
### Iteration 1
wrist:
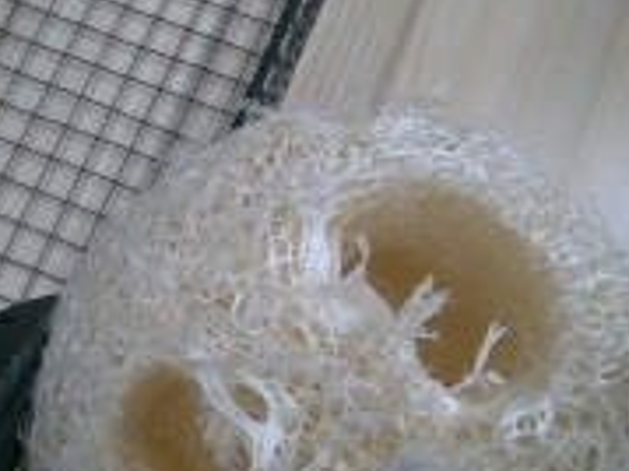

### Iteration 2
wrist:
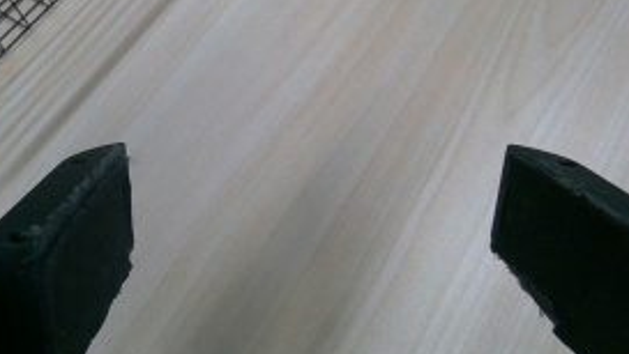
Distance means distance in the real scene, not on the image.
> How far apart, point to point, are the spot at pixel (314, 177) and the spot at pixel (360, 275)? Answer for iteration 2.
Roughly 1.5 inches.
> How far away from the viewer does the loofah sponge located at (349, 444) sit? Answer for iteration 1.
I'd say 2.6 inches.
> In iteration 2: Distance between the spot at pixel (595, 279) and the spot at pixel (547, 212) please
Best guess: 0.5 inches.
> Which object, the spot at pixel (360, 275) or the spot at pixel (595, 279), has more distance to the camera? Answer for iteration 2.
Farther: the spot at pixel (360, 275)
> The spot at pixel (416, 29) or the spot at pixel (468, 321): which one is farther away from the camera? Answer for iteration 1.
The spot at pixel (416, 29) is more distant.
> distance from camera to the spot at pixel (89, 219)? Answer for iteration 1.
10.5 inches, roughly.
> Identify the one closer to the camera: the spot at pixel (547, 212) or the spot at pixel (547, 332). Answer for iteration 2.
Should be the spot at pixel (547, 212).
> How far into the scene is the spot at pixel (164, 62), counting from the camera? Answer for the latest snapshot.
That's 7.5 inches.
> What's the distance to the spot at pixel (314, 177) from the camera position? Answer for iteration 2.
I'd estimate 7.3 inches.
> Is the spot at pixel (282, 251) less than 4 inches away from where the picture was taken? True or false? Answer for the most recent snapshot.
False
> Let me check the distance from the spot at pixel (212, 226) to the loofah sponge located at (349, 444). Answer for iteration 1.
About 0.9 inches.
